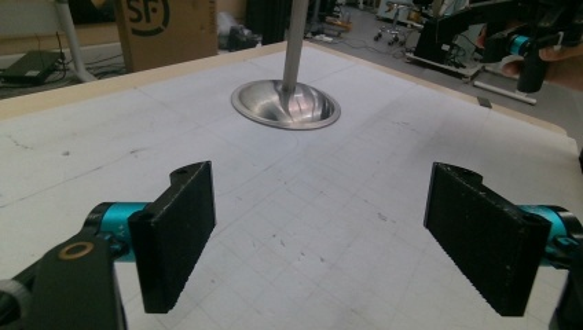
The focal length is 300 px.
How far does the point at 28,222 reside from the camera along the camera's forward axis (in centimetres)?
20.1

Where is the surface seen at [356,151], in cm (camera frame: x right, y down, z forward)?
(7.4, -1.5, 34.1)

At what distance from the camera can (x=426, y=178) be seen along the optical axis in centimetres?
31.8

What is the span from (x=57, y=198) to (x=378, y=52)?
3259 mm

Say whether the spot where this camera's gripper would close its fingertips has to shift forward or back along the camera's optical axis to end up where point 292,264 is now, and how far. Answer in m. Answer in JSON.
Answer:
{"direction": "forward", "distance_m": 0.091}

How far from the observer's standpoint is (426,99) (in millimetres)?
520

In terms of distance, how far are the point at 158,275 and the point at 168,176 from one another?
8.18 inches

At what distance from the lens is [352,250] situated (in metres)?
0.222

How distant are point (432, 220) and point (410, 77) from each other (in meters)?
0.600

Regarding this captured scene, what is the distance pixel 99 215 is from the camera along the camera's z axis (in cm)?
7.5

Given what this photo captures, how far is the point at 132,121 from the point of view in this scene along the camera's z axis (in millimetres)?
323

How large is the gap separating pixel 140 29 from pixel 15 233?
1683 millimetres

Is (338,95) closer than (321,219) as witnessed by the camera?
No

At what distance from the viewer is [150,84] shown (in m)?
0.407

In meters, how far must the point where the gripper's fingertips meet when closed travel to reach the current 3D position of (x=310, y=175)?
0.179

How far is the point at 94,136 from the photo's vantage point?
0.291 m

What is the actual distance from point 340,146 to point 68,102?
0.319 m

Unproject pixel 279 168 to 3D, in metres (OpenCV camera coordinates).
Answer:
(-0.012, 0.003, 0.293)

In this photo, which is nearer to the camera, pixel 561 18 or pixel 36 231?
pixel 36 231

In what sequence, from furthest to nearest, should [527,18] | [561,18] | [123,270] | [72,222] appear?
1. [527,18]
2. [561,18]
3. [72,222]
4. [123,270]

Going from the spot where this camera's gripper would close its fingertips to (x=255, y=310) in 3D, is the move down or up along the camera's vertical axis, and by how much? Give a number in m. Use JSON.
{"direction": "down", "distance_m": 0.078}

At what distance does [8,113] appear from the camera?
1.005 ft

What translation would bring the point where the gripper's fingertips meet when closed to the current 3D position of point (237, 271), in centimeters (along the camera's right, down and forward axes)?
(-4.5, 6.2, 8.1)

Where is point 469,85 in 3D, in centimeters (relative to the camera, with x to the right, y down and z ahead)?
(162.3, -72.4, 270.5)

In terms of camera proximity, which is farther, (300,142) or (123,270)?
(300,142)

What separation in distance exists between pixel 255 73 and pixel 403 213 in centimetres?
34.6

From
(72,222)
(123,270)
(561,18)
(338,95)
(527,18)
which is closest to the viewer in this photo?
(123,270)
